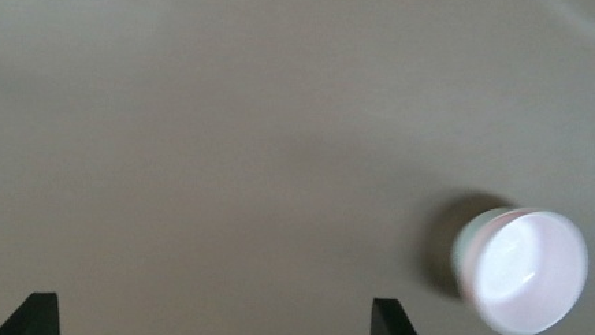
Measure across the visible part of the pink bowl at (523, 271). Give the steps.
Actual span ≈ 13.1 cm
Edge pixels: (453, 272), (587, 272)
Span in pixels = 587 − 453 = 134 px
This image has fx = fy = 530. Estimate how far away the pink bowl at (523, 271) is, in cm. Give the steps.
Distance from the camera = focal length × actual span ÷ span in pixels = 530 × 13.1 ÷ 134 = 51.8 cm
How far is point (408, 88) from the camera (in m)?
0.53
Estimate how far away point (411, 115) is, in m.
0.53
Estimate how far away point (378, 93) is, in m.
0.53
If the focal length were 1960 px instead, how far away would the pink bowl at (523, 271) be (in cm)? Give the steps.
Distance from the camera = focal length × actual span ÷ span in pixels = 1960 × 13.1 ÷ 134 = 191.6 cm
